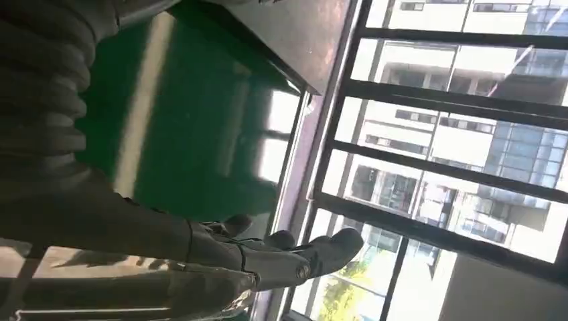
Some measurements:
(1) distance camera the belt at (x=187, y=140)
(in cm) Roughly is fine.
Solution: 53 centimeters
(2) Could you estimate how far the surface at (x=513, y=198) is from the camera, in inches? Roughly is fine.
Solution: 103 inches
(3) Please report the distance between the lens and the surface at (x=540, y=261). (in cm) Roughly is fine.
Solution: 246 centimeters
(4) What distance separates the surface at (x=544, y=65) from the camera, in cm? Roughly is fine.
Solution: 264 centimeters
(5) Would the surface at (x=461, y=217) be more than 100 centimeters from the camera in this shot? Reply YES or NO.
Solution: YES
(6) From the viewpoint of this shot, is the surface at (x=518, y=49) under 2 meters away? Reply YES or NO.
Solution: NO
